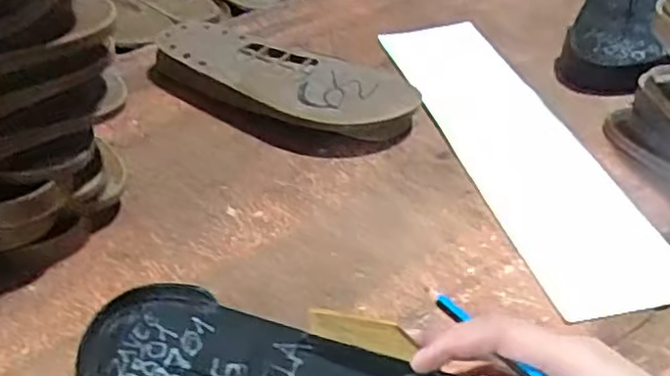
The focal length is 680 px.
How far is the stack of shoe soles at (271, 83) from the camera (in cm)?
59.0
